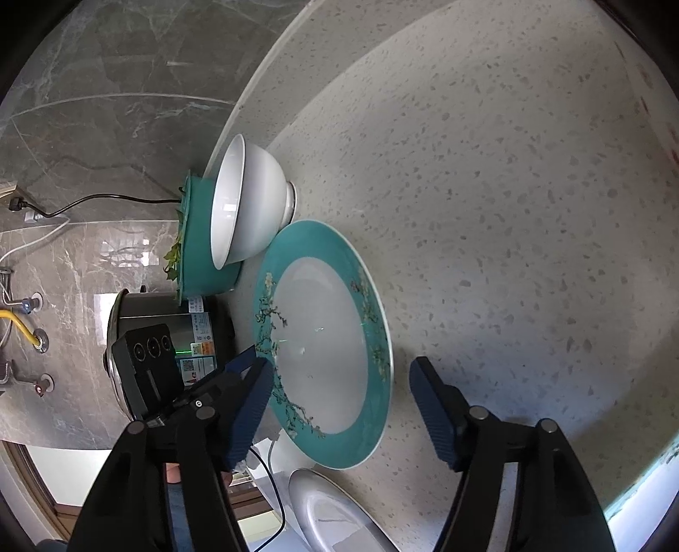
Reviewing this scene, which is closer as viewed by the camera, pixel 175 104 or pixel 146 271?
pixel 175 104

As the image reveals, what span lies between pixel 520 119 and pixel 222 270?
0.344 m

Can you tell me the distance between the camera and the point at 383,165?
0.445 ft

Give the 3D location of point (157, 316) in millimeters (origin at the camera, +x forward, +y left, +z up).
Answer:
(310, 260, -33)

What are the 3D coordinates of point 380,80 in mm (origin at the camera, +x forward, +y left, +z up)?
(132, -26, 140)

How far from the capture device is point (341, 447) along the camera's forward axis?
0.516ft

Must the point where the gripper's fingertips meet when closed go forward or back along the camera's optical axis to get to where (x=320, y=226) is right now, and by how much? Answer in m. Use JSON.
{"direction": "forward", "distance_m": 0.033}

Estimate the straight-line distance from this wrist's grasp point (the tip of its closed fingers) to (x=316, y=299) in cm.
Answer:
6.7

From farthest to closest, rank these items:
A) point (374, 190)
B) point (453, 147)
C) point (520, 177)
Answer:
point (374, 190)
point (453, 147)
point (520, 177)

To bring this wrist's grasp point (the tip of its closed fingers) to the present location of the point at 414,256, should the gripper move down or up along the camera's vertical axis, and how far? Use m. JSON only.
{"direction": "up", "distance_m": 0.054}

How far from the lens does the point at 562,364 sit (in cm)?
6.8

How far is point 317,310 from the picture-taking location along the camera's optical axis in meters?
0.185

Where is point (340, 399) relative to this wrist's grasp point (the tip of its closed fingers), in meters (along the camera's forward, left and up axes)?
(0.037, 0.001, -0.034)

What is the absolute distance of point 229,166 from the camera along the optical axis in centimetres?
22.5

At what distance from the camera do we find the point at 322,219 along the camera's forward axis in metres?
0.180

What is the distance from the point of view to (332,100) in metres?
0.171

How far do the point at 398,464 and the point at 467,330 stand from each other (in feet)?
0.291

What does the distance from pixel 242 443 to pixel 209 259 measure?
11.05 inches

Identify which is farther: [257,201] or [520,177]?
[257,201]

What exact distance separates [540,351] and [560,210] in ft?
0.173

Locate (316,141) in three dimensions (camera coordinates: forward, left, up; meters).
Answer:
(0.188, 0.019, 0.122)

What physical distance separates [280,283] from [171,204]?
38.7 centimetres

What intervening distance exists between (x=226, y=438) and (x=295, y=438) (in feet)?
0.522

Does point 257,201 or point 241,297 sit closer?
point 257,201

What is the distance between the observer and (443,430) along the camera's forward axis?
7.2 cm

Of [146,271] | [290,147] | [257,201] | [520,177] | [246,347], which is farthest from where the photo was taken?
[146,271]

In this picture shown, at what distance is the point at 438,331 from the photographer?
11.2 cm
